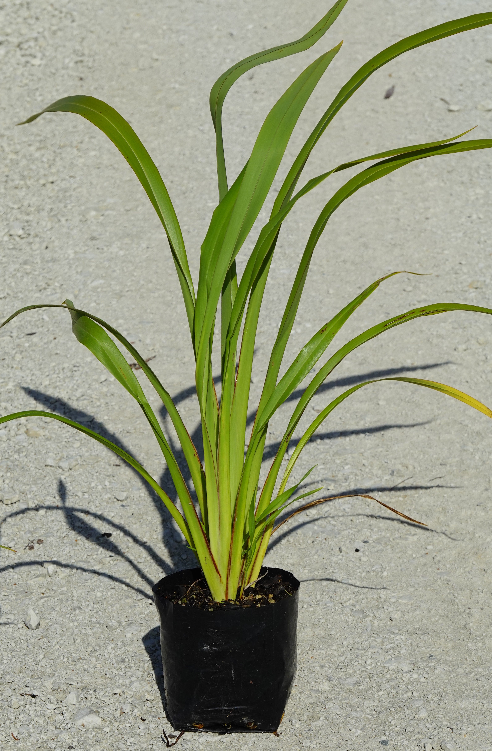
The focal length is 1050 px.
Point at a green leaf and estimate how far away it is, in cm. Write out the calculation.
Location: (255, 192)
Edges: (198, 396), (333, 48)
Span in pixels = √((333 − 198)² + (396 − 48)²) = 373 px
Real span ≈ 29.2 cm
Distance from the camera = focal length × real span / span in pixels = 1050 × 29.2 / 373 = 82.2 cm
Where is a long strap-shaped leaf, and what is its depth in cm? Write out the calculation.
Location: (255, 299)
Edges: (231, 497), (342, 164)
Span in pixels = √((342 − 231)² + (497 − 164)²) = 351 px
Real span ≈ 29.7 cm
Distance from the camera = focal length × real span / span in pixels = 1050 × 29.7 / 351 = 88.8 cm
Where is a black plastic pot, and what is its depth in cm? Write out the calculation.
Location: (227, 660)
Edges: (194, 568), (252, 731)
Span in pixels = √((252 − 194)² + (731 − 568)²) = 173 px
Real span ≈ 14.8 cm
Distance from the camera = focal length × real span / span in pixels = 1050 × 14.8 / 173 = 89.8 cm
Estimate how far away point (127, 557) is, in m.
1.168
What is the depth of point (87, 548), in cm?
117.8
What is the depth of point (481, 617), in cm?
106.7
